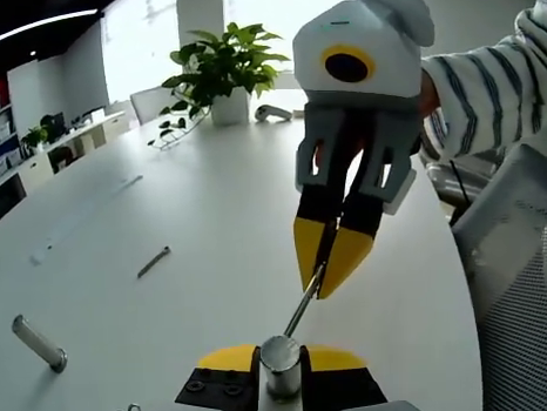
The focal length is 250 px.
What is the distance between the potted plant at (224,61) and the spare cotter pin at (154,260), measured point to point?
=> 669 mm.
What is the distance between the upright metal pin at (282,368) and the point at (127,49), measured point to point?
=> 4171 mm.
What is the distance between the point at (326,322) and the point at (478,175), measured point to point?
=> 1408 mm.
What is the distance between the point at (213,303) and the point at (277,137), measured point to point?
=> 499 mm.
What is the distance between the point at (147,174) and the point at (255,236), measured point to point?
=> 347 mm.
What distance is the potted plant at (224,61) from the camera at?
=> 679 mm.
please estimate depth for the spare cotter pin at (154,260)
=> 256 mm.
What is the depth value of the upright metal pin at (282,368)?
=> 98 mm.
